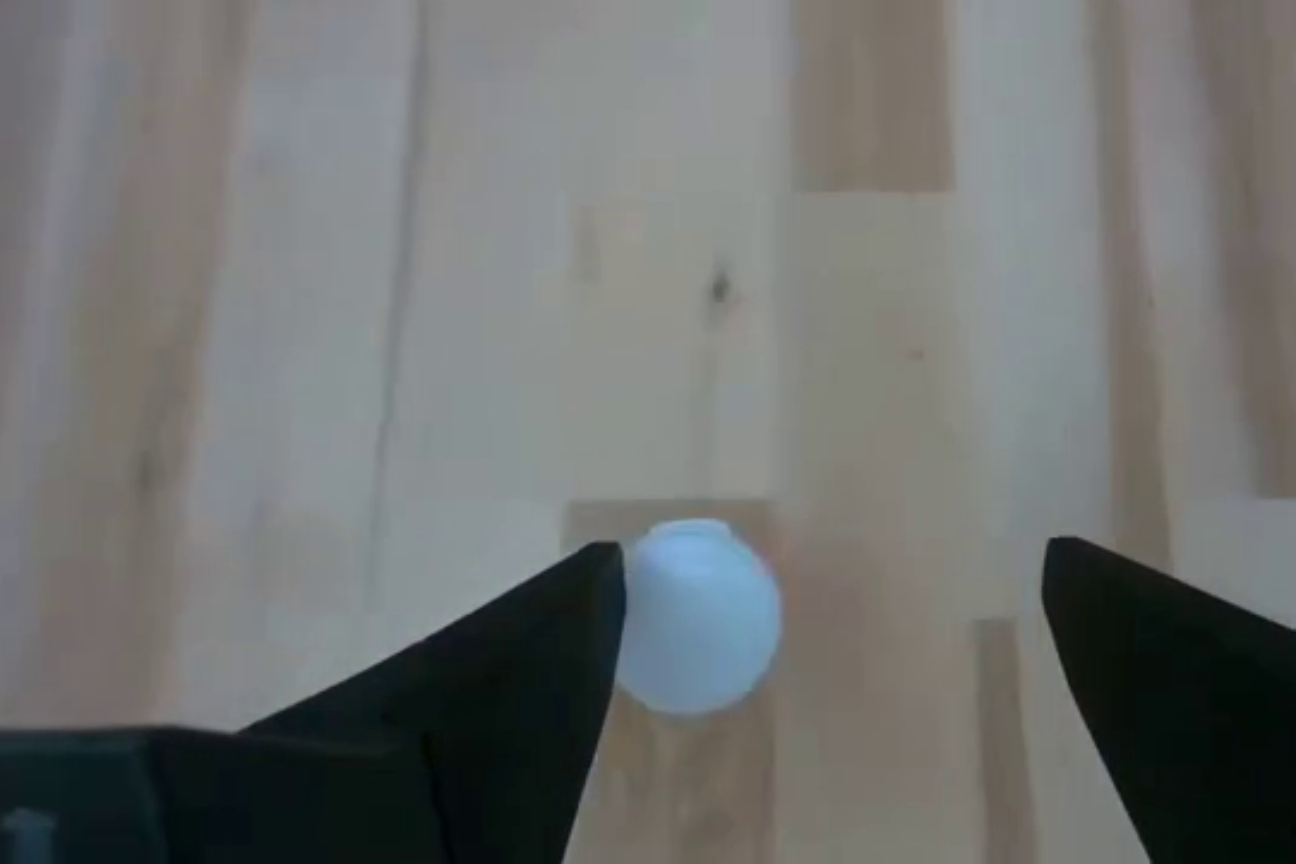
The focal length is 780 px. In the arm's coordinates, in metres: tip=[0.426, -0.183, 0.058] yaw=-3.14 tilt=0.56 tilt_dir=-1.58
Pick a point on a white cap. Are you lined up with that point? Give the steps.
White cap: at (706, 608)
Going straight down, the gripper lands at: (803, 587)
Offset right in the picture ≈ -0.018 m
Offset up in the picture ≈ -0.005 m
Picture right, in the arm's axes = (cos(yaw), sin(yaw)) = (cos(-3.14), sin(-3.14)) = (-1.000, -0.002)
Picture up, in the arm's axes = (-sin(yaw), cos(yaw)) = (0.002, -1.000)
Move = offset right × picture right + offset up × picture up = -0.018 × (-1.000, -0.002) + (-0.005) × (0.002, -1.000) = (0.018, 0.005) m
Target = tip + move = (0.426, -0.183) + (0.018, 0.005) = (0.444, -0.178) m
Length of the move = √(0.018² + 0.005²) = 0.019 m
Lined up (within 0.02 m)? 0.019 < 0.02, so yes
